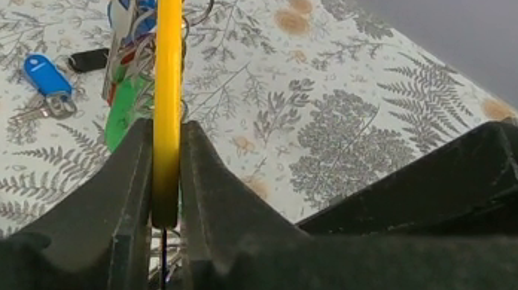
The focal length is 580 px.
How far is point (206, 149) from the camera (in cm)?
12.1
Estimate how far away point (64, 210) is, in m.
0.09
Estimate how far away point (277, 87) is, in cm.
54.4
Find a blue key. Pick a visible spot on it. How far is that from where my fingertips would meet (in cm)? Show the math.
Where the fingertips would meet: at (164, 132), depth ≈ 14.9 cm
Blue key: at (42, 70), depth ≈ 46.5 cm
Ahead = object depth - fingertip depth = 46.5 - 14.9 = 31.6 cm
Right of the fingertips ≈ -10.6 cm
Down from the fingertips ≈ -1.0 cm
Total distance = √(ahead² + right² + down²) = √(31.6² + (-10.6)² + (-1.0)²) = 33.3 cm
